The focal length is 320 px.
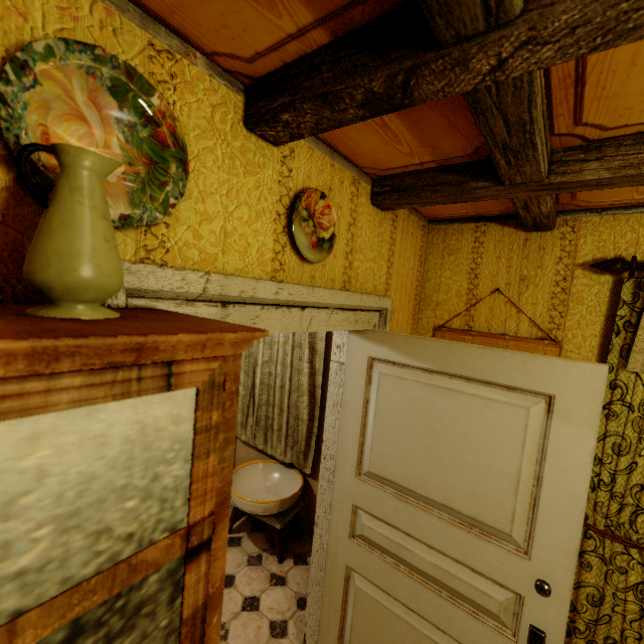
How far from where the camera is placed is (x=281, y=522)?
2734mm

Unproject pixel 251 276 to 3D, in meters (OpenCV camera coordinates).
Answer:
(-0.25, -0.16, 1.15)

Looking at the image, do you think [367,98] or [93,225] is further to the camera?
[367,98]

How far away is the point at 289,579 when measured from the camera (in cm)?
259

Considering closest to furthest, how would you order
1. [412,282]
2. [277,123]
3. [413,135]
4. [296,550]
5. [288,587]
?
[277,123]
[413,135]
[412,282]
[288,587]
[296,550]

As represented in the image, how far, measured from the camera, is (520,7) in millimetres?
576

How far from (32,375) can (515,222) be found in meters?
2.43

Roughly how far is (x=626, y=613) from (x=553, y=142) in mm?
2348

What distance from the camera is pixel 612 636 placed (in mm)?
1721

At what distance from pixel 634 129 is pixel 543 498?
4.48 ft

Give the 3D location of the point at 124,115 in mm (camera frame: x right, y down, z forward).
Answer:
(-474, -495, 771)

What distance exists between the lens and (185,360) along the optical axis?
48 centimetres

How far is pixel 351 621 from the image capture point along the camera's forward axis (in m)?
1.82

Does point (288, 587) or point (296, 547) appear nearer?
point (288, 587)

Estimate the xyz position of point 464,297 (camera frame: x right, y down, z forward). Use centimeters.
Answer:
(100, -17, 227)

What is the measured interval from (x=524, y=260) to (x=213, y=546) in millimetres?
2237

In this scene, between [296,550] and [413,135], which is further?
[296,550]

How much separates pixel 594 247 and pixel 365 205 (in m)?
1.35

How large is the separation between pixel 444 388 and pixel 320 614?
1636 mm

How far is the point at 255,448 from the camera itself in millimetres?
3598

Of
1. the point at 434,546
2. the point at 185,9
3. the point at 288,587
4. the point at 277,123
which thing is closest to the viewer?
the point at 185,9

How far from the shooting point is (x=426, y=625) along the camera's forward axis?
158 cm

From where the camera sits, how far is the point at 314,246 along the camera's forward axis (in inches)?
54.7
